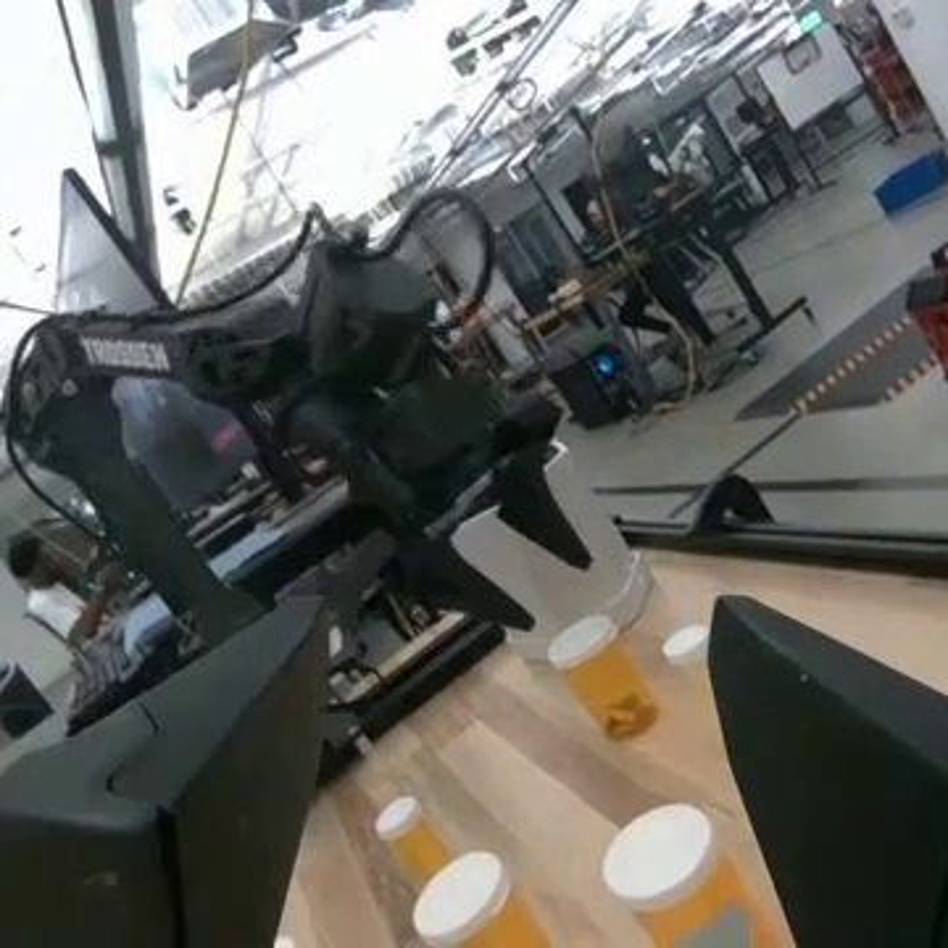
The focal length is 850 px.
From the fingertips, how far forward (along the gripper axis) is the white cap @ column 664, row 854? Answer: around 147 mm
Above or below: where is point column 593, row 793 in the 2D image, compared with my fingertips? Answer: below
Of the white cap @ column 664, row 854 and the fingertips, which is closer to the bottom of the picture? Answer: the white cap @ column 664, row 854
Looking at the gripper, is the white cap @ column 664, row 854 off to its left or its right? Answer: right
